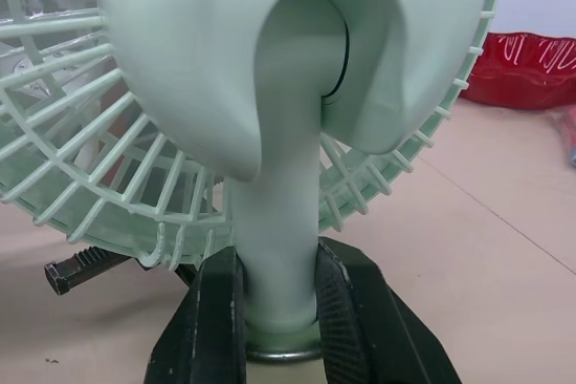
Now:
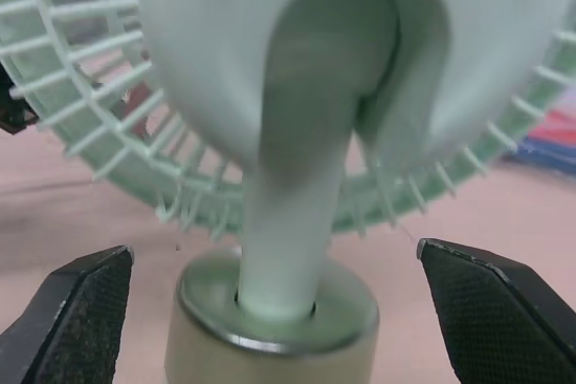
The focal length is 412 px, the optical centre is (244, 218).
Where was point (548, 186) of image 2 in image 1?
out of view
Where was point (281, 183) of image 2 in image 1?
moved
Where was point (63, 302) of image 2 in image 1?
on the gripper
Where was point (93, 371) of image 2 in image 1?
on the gripper
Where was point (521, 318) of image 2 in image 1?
on the gripper
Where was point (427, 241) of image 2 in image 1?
on the gripper
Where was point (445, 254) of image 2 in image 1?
on the gripper
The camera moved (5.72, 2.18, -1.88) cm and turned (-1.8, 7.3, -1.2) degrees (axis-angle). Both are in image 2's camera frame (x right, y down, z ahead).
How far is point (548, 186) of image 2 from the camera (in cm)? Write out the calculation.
In image 1: out of view, so can't triangulate
Depth ~ 35.1 cm
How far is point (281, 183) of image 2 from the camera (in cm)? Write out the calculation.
In image 1: it moved, so can't triangulate
Depth ~ 7.7 cm
